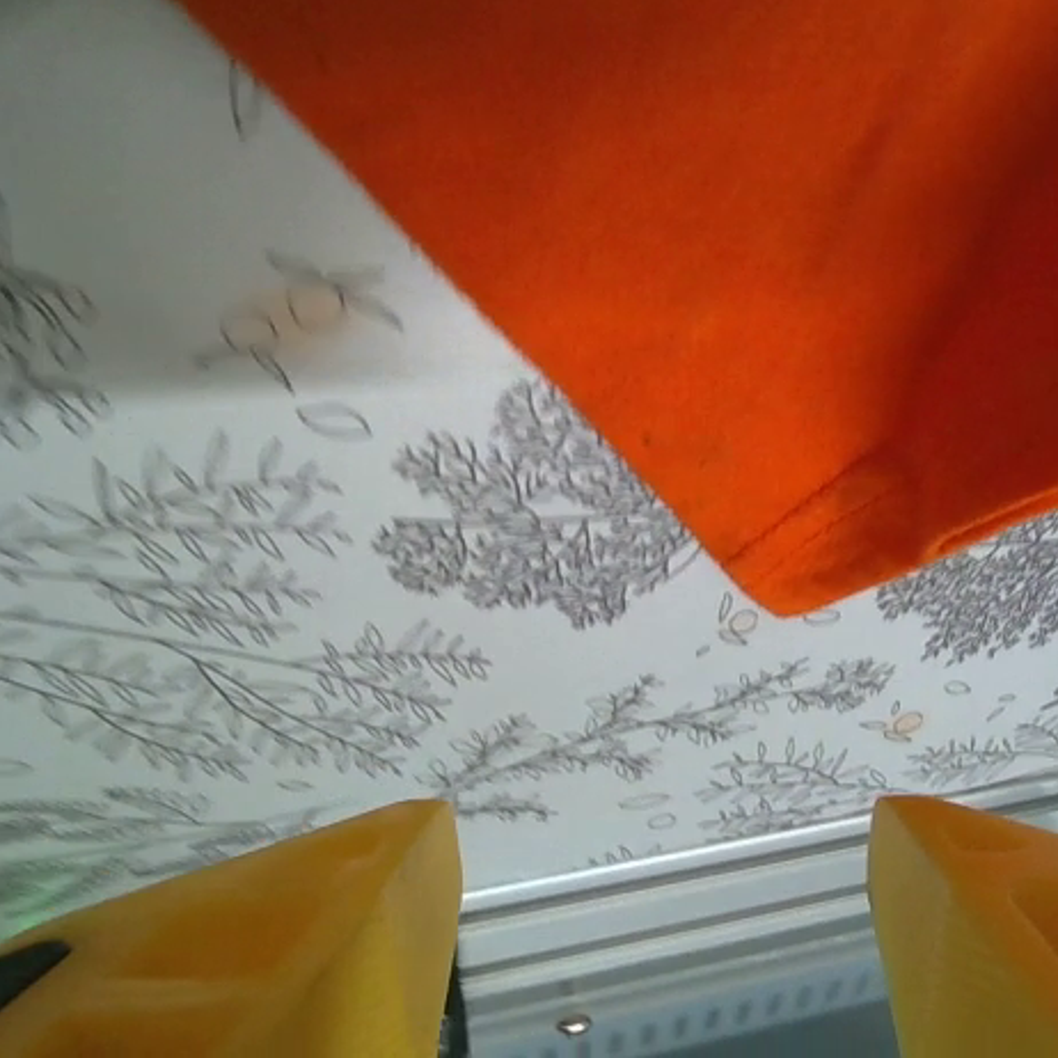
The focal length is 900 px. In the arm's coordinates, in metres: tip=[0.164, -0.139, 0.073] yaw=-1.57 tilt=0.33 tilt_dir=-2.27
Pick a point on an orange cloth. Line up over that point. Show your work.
Orange cloth: pixel (908, 255)
Where the gripper would land: (560, 495)
Gap right in the picture ≈ 0.052 m
Gap up in the picture ≈ 0.034 m
Picture right, in the arm's axes = (cos(yaw), sin(yaw)) = (cos(-1.57), sin(-1.57)) = (0.001, -1.000)
Picture up, in the arm's axes = (-sin(yaw), cos(yaw)) = (1.000, 0.001)
Move = gap right * picture right + gap up * picture up = 0.052 * (0.001, -1.000) + 0.034 * (1.000, 0.001) = (0.034, -0.052) m
New position = tip + move = (0.164, -0.139) + (0.034, -0.052) = (0.198, -0.191) m
Distance to move = sqrt(0.034^2 + (-0.052)^2) = 0.062 m
Lined up before the move (within 0.02 m)? 0.062 >= 0.02, so no
